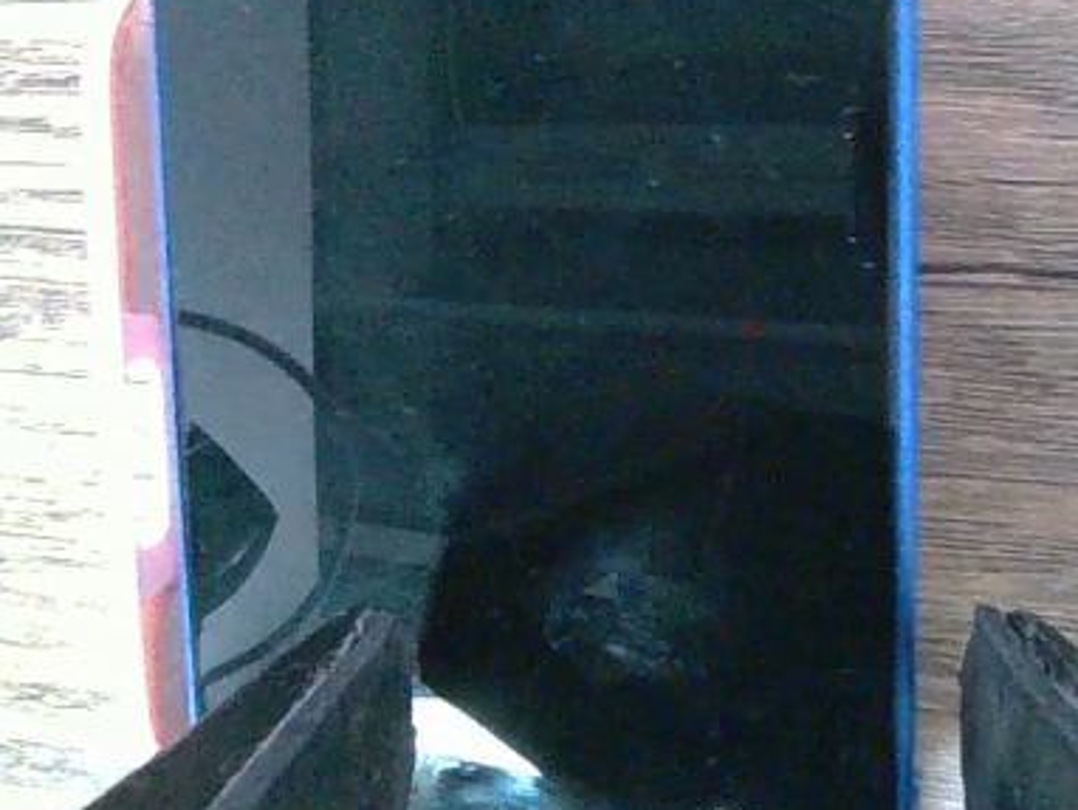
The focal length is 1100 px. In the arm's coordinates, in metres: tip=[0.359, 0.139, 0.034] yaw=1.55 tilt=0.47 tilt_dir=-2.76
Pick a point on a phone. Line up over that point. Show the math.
Phone: pixel (515, 235)
Spot straight below the gripper: (688, 675)
Offset right in the picture ≈ -0.016 m
Offset up in the picture ≈ 0.038 m
Picture right, in the arm's axes = (cos(yaw), sin(yaw)) = (cos(1.55), sin(1.55)) = (0.021, 1.000)
Picture up, in the arm's axes = (-sin(yaw), cos(yaw)) = (-1.000, 0.021)
Move = offset right × picture right + offset up × picture up = -0.016 × (0.021, 1.000) + 0.038 × (-1.000, 0.021) = (-0.038, -0.015) m
New position = tip + move = (0.359, 0.139) + (-0.038, -0.015) = (0.321, 0.124) m
Length of the move = √((-0.038)² + (-0.015)²) = 0.041 m
Lined up to begin with (within 0.02 m)? 0.041 ≥ 0.02, so no
